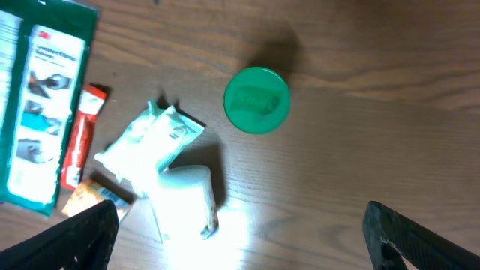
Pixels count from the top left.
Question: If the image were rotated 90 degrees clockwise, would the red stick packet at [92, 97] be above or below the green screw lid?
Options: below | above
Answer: above

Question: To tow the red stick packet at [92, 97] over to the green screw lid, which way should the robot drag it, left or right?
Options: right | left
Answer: right

